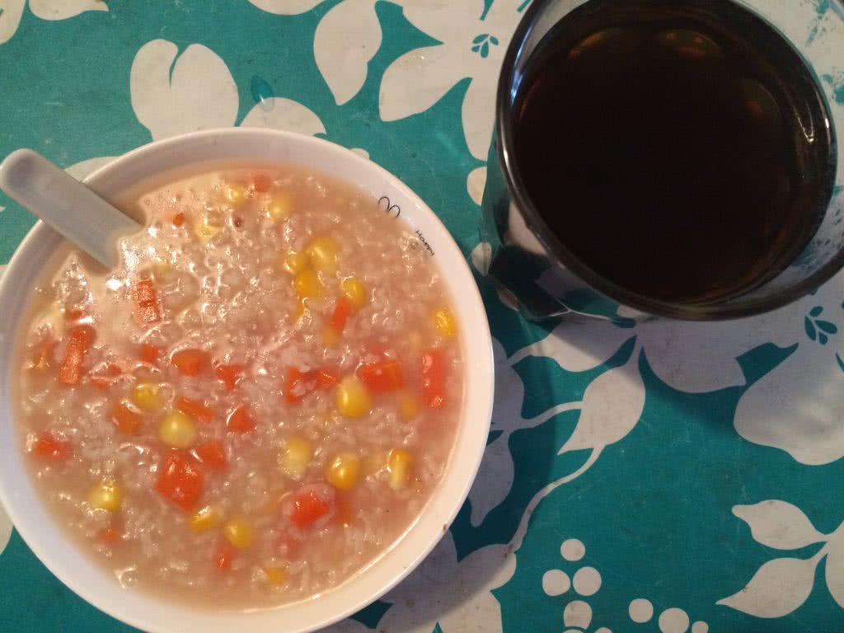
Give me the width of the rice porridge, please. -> Best guess: 11.6 cm.
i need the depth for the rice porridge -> About 24.5 cm.
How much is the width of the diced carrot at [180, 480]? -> The diced carrot at [180, 480]: about 1.2 cm.
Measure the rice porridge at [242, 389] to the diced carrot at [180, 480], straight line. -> Just about 2.8 cm.
